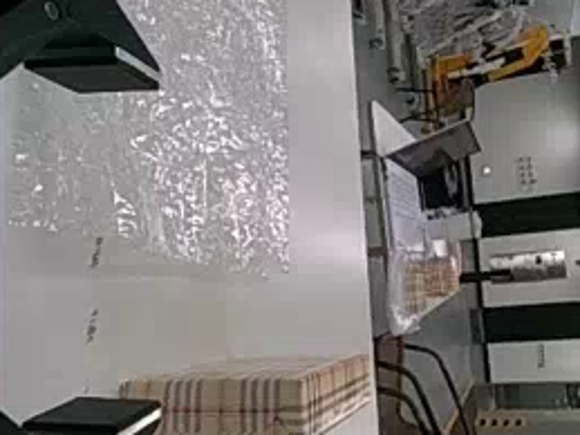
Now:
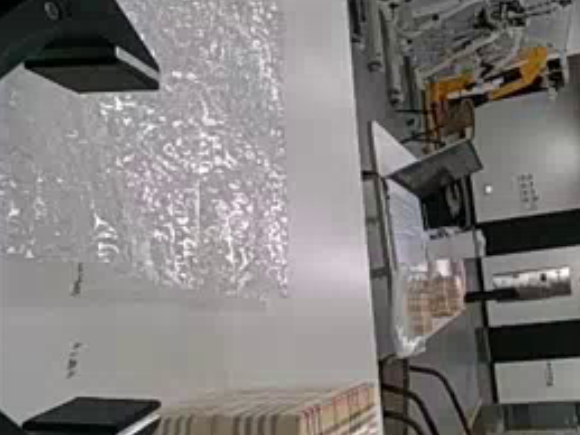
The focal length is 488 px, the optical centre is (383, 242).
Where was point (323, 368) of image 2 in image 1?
[320, 342]
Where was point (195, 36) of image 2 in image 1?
[203, 19]
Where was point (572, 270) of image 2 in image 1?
[567, 253]
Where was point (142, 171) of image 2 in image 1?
[154, 151]
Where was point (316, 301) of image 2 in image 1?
[315, 278]
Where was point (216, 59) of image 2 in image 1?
[222, 41]
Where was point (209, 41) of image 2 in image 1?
[216, 24]
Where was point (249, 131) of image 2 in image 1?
[254, 112]
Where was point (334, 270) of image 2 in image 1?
[333, 248]
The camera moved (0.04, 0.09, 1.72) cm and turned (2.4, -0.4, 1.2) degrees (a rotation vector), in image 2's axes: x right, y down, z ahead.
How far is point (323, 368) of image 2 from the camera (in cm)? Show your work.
Same point in image 1: (320, 342)
Lens distortion: small
Corrected for the turn = (320, 342) rotated by (-2.4, 0.4, -1.2) degrees = (325, 365)
Disparity in y = 365 - 368 = -3 px, too small to triangulate
Depth by eye ≈ 48.6 cm
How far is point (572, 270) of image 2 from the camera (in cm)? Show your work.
Same point in image 1: (567, 253)
Lens distortion: small
Corrected for the turn = (567, 253) rotated by (-2.4, 0.4, -1.2) degrees = (572, 270)
Disparity in x = 572 - 572 = 0 px, too small to triangulate
Depth by eye ≈ 964.6 cm
